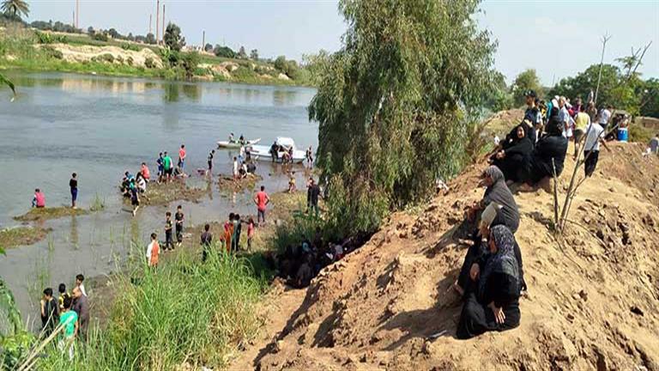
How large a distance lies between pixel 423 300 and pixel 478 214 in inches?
63.7

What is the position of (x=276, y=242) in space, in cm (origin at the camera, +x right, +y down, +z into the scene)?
(-156, 168, 1706)

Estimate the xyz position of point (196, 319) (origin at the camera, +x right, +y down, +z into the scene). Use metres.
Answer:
(-2.14, 2.16, 9.29)

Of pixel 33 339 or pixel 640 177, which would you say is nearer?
pixel 33 339

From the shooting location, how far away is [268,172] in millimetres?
33781

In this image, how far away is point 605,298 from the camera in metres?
8.24

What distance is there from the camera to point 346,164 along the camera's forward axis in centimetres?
1434

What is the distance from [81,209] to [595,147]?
18.7m

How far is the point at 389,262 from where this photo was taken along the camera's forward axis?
33.5ft

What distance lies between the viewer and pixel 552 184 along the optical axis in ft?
35.0

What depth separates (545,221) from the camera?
30.7 ft

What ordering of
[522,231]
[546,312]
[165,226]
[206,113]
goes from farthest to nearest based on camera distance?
[206,113]
[165,226]
[522,231]
[546,312]

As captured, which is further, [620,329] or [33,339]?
[620,329]

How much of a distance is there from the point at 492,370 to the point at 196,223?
56.9 feet

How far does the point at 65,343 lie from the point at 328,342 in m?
3.66

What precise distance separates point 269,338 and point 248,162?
79.8 feet

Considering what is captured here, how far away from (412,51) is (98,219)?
13668mm

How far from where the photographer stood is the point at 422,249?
32.5 ft

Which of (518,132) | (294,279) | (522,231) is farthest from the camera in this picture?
(294,279)

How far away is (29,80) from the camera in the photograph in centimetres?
6500

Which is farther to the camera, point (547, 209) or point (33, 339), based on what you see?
point (547, 209)

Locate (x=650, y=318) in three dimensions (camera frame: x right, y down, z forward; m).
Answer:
(4.71, 1.94, 8.47)

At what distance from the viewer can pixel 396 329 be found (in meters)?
7.51
